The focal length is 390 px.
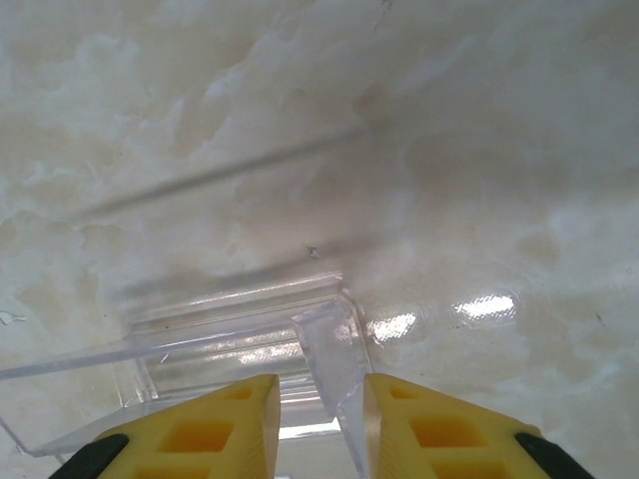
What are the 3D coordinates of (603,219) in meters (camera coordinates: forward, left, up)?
(0.132, -0.096, 0.008)

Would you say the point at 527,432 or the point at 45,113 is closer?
the point at 527,432

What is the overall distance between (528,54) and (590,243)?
0.067m

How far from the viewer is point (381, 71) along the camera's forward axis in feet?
0.428

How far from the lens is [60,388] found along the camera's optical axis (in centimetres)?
19.0

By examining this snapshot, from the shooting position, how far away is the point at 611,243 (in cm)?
13.3

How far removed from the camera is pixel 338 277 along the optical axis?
152mm

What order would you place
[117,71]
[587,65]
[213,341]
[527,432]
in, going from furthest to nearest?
[213,341]
[117,71]
[587,65]
[527,432]

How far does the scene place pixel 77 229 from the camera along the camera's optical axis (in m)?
0.165

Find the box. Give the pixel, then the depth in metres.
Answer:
(230, 339), 0.167 metres

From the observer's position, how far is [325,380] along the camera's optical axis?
0.154 m

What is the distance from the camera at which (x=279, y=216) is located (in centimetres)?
14.9

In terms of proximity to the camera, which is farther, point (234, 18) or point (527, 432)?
point (234, 18)

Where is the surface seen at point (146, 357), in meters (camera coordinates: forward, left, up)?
(0.177, 0.079, -0.052)

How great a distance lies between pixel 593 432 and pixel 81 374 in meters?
0.224

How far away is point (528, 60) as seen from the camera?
12.3 centimetres

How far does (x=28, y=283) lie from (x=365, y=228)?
155 mm

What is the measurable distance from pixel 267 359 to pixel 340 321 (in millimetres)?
38
